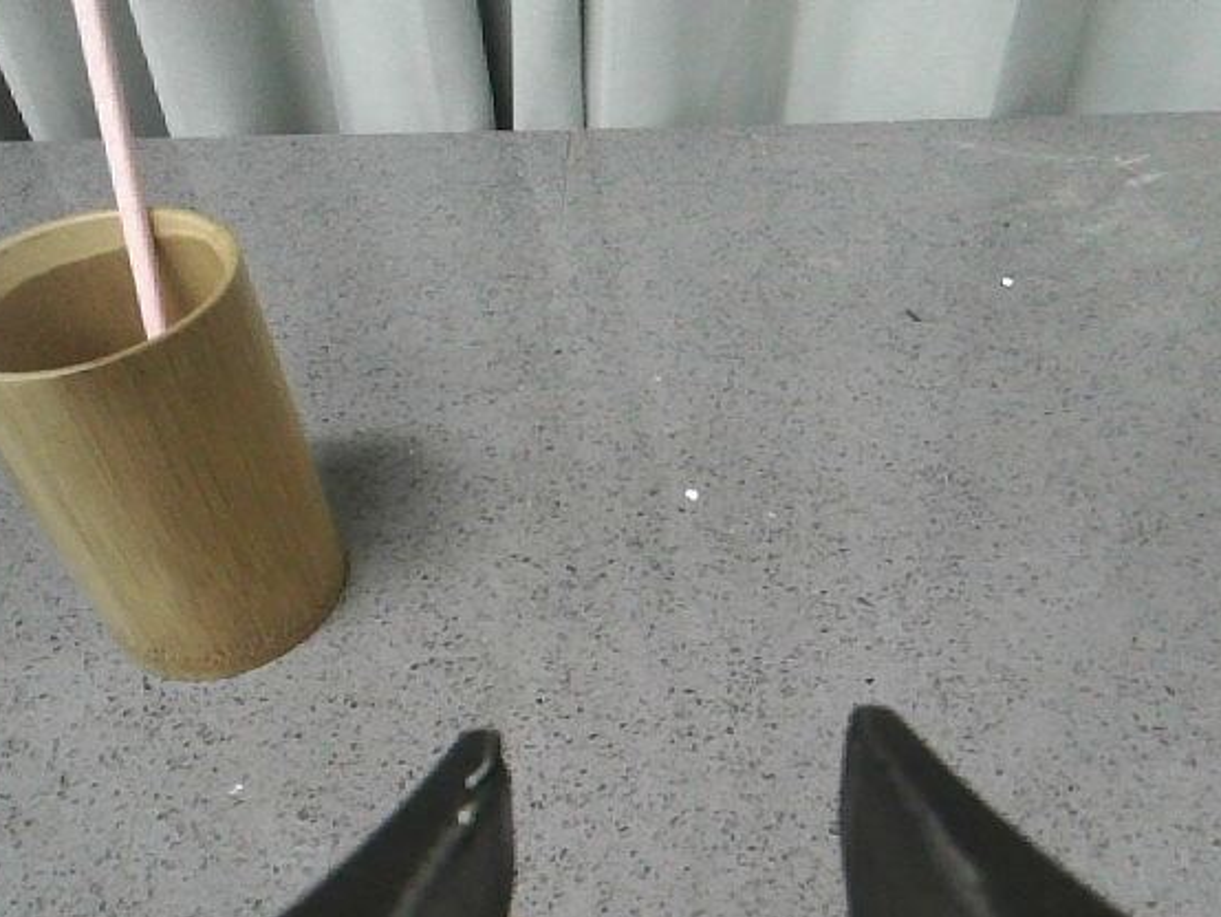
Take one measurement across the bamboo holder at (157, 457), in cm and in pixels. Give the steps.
Physical size ≈ 14.4 cm
Edge pixels: (64, 220), (225, 672)
Apparent size = √((225 − 64)² + (672 − 220)²) = 480 px
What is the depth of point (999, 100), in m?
0.623
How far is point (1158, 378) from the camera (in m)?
0.458
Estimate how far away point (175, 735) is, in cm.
34.2
